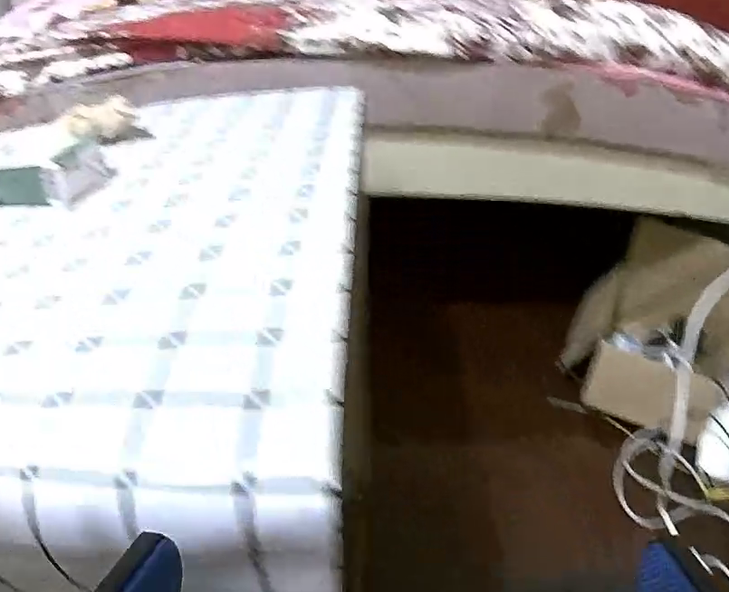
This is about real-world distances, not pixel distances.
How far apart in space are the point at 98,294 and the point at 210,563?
0.160 metres

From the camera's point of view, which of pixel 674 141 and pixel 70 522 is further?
pixel 674 141

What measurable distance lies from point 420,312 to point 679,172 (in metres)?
0.498

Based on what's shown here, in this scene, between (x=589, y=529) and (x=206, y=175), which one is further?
(x=589, y=529)

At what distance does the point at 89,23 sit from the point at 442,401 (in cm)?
97.0

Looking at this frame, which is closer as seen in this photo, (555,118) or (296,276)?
(296,276)

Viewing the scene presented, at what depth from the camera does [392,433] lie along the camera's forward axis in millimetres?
749

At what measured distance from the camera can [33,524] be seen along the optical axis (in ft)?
0.584

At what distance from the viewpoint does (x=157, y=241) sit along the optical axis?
32.3cm

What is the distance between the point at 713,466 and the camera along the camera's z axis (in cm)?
65.5

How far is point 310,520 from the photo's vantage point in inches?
7.04

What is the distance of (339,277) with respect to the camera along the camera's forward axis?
0.915 feet

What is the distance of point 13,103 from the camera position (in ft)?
2.106

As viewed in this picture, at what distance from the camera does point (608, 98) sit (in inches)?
26.34

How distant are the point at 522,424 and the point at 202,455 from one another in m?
0.656

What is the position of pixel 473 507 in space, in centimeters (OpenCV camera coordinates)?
(13.5, 26.2, 65.0)

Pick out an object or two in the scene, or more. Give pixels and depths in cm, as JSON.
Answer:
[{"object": "bed", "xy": [493, 24], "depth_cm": 64.5}]

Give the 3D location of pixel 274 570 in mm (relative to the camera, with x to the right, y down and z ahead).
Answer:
(-37, 106, 196)
